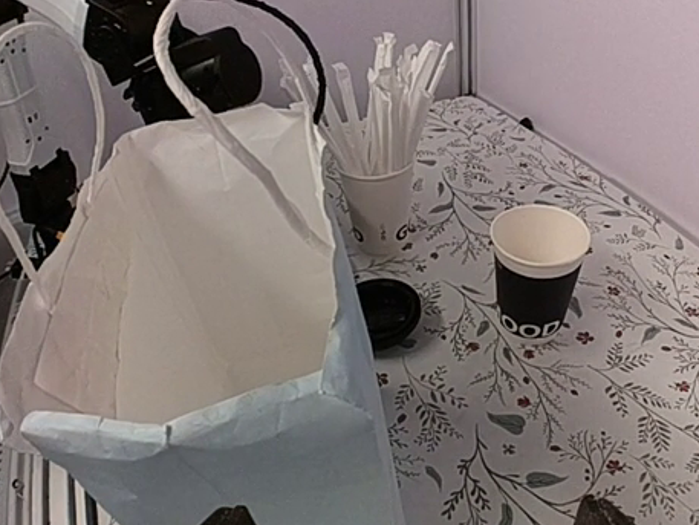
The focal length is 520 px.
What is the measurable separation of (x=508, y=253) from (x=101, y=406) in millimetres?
318

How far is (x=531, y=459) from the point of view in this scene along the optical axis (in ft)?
1.217

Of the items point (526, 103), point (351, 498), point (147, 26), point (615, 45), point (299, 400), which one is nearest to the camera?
point (299, 400)

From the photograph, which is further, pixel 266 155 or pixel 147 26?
pixel 147 26

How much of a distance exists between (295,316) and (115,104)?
646 millimetres

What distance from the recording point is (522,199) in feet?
2.160

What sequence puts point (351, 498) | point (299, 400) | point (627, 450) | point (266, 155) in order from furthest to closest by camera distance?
point (627, 450), point (266, 155), point (351, 498), point (299, 400)

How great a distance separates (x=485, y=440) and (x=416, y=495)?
74mm

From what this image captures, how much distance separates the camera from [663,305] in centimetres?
47.4

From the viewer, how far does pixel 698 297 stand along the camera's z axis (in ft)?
1.557

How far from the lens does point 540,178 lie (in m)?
0.696

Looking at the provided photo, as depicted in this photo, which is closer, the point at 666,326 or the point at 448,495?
the point at 448,495

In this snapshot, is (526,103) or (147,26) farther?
(526,103)

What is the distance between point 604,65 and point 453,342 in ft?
1.529

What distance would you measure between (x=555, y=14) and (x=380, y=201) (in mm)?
450

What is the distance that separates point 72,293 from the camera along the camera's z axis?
0.208 metres

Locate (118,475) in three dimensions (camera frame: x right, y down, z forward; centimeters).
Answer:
(-7.2, 6.4, 14.1)

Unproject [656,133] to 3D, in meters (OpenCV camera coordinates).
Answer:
(0.399, -0.171, 0.586)

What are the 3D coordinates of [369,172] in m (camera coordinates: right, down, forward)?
(0.020, -0.093, 0.531)

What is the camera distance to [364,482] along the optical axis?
16.4cm

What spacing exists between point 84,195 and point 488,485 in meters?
0.335

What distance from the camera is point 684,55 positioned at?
0.500 m

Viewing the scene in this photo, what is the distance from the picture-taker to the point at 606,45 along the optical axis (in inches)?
24.45
